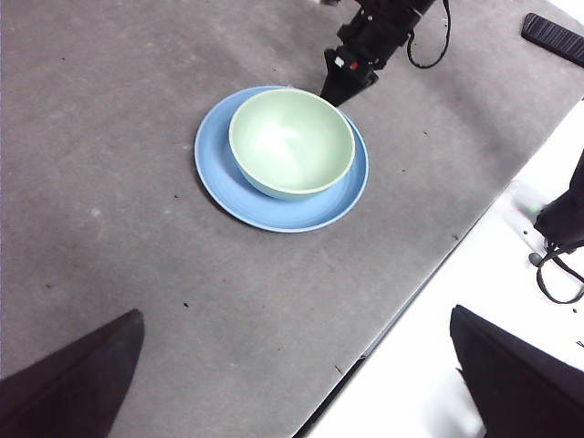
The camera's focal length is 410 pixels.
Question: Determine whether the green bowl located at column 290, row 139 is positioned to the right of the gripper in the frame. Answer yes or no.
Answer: No.

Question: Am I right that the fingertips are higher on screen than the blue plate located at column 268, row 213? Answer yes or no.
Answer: No.

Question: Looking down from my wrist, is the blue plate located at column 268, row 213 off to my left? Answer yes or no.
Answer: Yes.

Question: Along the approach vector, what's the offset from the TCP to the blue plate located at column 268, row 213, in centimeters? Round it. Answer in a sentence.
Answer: In the gripper's forward direction, the gap from the tips to the blue plate located at column 268, row 213 measures 32 cm.

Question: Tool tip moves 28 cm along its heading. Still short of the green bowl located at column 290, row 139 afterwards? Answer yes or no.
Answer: Yes.

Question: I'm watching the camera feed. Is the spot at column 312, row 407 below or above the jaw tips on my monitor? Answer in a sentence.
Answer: The spot at column 312, row 407 appears below the jaw tips in the 2D image.

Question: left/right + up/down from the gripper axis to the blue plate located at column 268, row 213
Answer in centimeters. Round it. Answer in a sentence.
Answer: In the gripper's frame, pointing the fingers straight at the blue plate located at column 268, row 213 calls for a shift of 3 cm left and 8 cm down.

